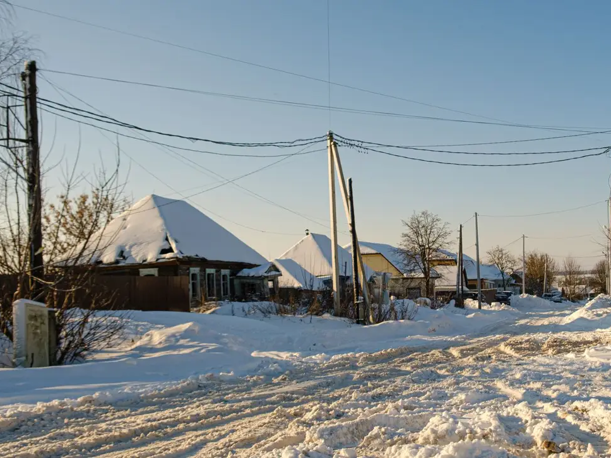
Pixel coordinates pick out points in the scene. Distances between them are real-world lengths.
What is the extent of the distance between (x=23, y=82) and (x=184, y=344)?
6.46m

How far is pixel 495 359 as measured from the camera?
11.9m

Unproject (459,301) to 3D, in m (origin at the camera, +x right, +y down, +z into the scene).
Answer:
(11.92, 5.65, 47.70)

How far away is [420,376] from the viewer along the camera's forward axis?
972 cm

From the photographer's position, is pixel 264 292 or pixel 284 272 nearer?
pixel 264 292

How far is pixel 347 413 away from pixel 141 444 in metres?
2.19

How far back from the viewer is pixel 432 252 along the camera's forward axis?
61686mm

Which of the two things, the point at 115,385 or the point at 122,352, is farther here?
the point at 122,352

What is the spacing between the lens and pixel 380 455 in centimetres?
509

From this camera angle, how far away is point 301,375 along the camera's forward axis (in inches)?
420

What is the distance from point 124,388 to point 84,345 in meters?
3.69

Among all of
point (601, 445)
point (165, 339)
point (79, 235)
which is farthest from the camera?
point (165, 339)

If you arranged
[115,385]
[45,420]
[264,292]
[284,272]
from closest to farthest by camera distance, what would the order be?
[45,420], [115,385], [264,292], [284,272]

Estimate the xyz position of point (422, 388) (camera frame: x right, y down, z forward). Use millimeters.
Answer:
(1628, 2215, 8554)

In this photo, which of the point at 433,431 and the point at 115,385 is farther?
the point at 115,385

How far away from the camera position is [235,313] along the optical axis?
23967 millimetres

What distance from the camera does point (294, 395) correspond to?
8.50 m

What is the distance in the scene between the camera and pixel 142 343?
46.4ft

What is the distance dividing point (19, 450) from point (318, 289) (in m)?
24.2

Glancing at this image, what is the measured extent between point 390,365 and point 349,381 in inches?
80.9

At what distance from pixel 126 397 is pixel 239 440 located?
326cm

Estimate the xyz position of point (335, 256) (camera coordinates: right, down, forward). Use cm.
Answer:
(112, 102, 2288)

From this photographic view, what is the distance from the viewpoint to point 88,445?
19.7 feet
